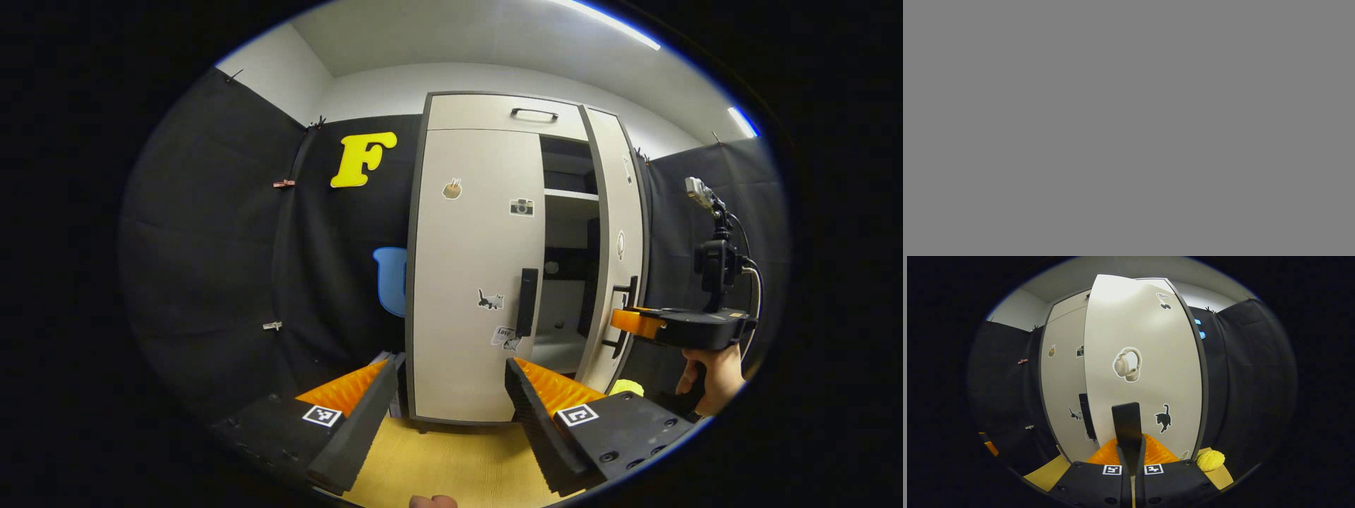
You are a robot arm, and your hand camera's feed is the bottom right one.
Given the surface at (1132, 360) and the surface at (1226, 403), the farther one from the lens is the surface at (1226, 403).
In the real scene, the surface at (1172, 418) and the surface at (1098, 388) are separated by 0.116 m, point to point.
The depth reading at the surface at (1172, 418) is 0.153 m.
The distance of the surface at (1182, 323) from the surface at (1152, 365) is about 0.111 m.
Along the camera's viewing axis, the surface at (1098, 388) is 0.122 m out.
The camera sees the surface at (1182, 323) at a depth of 0.152 m.
